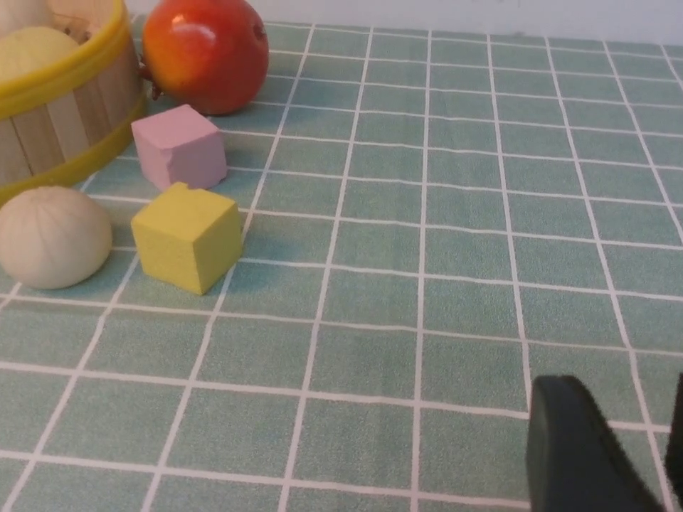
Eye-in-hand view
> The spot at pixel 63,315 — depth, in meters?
That's 0.303 meters.
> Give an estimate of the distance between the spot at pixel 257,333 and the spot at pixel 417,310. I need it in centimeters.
About 7.7 centimeters apart.
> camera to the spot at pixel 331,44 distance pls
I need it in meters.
0.519 meters, roughly.
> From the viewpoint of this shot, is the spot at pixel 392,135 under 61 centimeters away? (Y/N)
Y.
